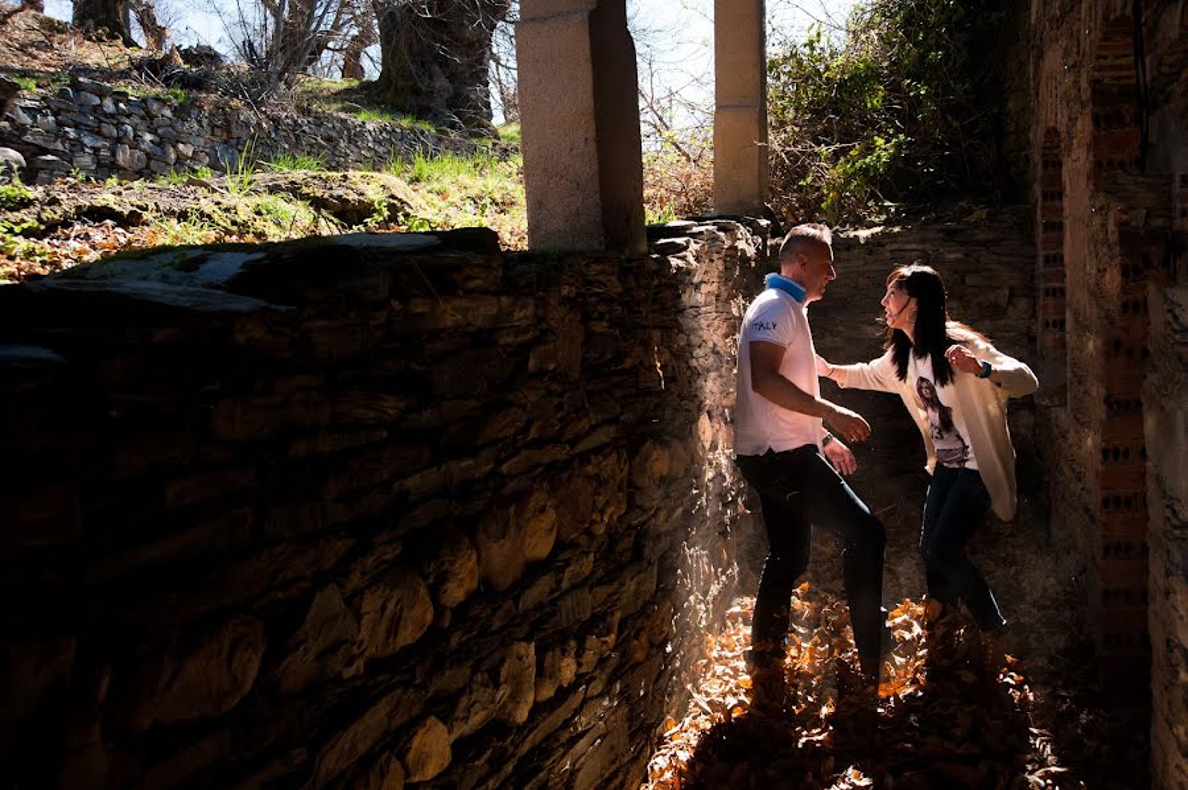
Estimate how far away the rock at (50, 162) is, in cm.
765.6
